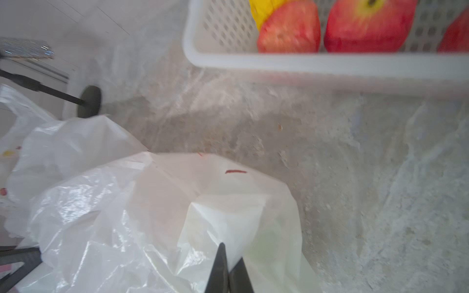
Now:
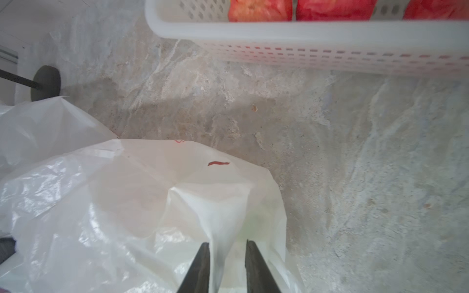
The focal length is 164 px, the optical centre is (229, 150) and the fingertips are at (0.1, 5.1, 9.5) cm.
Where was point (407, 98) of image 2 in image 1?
[449, 121]
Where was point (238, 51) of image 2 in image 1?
[265, 75]
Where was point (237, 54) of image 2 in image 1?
[263, 77]
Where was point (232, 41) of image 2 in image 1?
[260, 69]
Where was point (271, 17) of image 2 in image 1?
[300, 45]
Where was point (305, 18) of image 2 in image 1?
[334, 47]
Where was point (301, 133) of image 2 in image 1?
[329, 154]
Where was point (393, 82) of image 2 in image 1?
[431, 104]
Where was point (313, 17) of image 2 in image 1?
[342, 44]
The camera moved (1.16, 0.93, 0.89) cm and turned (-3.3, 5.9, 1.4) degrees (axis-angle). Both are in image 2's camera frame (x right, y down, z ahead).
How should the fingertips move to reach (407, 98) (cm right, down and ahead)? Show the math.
Same point in image 1: (449, 121)
Lens distortion: small, but non-square pixels can throw off triangulation
Depth by eye ≈ 17.2 cm
Right of the camera ≈ 18.7 cm
Down from the camera ≈ -5.2 cm
From the fingertips = (right, down, depth) - fingertips = (18.7, -5.2, 17.2) - (0.1, 5.1, 9.5) = (18.6, -10.3, 7.7) cm
Between the fingers? no
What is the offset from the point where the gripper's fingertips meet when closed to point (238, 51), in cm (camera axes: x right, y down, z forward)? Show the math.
Same point in image 1: (265, 75)
Lens distortion: small, but non-square pixels can throw off triangulation
Depth by eye ≈ 19.6 cm
Right of the camera ≈ 1.1 cm
Down from the camera ≈ -11.1 cm
From the fingertips = (right, down, depth) - fingertips = (1.1, -11.1, 19.6) - (0.1, 5.1, 9.5) = (1.0, -16.2, 10.1) cm
Between the fingers? no
